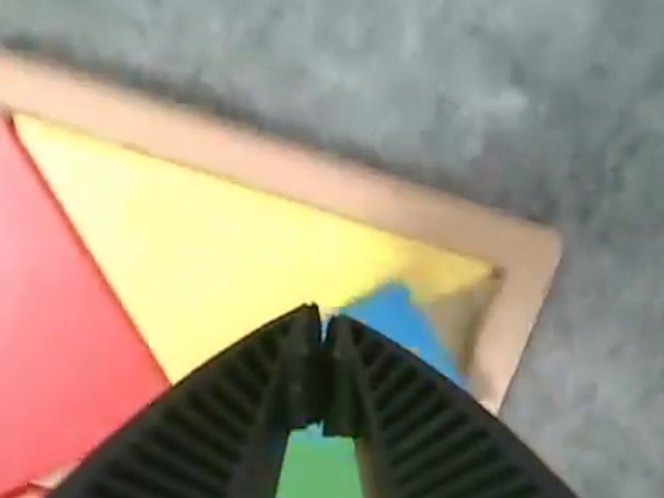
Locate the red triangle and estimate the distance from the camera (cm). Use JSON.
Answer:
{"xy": [11, 331], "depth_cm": 15.9}

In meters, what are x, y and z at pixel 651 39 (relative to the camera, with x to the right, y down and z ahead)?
(0.066, -0.043, 0.154)

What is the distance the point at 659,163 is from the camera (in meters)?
0.161

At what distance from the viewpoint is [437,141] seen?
0.160 metres

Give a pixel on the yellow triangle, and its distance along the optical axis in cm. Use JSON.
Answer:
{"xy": [212, 246], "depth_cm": 15.6}

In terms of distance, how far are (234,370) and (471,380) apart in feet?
0.228

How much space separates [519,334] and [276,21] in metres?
0.082

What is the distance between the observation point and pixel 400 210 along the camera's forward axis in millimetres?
155

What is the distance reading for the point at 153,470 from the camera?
0.305 feet

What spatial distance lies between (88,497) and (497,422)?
0.162 feet

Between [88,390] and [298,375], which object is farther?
[88,390]

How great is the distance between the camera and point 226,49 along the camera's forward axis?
15.5cm

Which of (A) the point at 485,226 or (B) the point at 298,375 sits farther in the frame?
(A) the point at 485,226

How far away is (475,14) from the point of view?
15.3cm

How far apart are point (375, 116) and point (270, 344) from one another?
0.061m

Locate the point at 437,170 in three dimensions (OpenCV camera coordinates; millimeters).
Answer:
(22, -17, 161)

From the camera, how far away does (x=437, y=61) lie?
0.155 metres

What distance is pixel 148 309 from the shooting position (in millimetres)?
159
